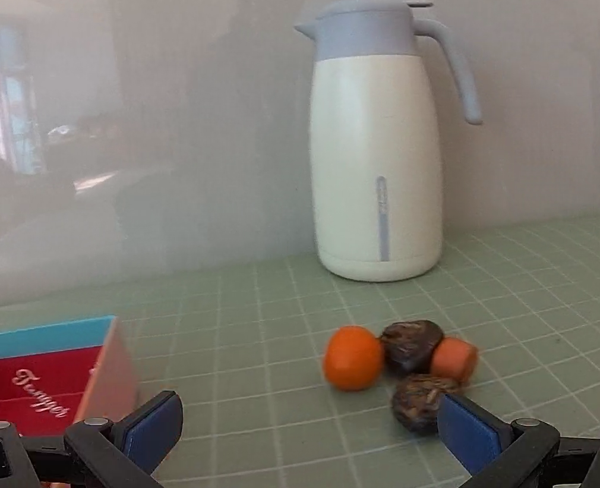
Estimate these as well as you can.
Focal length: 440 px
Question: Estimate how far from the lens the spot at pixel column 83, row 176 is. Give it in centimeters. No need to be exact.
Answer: 47cm or so.

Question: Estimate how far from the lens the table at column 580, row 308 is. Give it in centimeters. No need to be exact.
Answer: 32cm or so.

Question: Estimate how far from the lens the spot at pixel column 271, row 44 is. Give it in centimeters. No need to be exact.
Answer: 46cm or so.

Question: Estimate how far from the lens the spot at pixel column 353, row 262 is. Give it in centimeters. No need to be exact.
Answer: 41cm or so.

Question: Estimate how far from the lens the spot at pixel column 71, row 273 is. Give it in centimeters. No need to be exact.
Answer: 50cm or so.

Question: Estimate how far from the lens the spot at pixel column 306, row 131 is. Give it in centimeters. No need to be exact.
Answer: 49cm or so.

